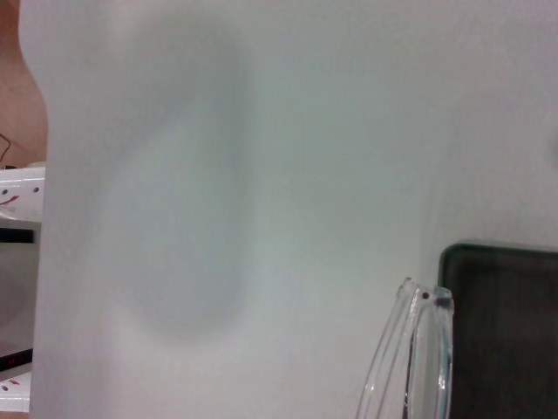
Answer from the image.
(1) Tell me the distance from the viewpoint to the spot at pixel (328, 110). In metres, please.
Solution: ~0.273 metres
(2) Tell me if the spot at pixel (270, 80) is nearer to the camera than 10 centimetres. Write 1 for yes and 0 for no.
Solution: 0
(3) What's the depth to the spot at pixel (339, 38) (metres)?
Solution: ~0.274 metres
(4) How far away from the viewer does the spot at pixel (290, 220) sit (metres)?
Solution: ~0.271 metres
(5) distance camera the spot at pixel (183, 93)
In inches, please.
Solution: ~11.2 inches
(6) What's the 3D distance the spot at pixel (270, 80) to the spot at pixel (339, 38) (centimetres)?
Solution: ~4.1 centimetres
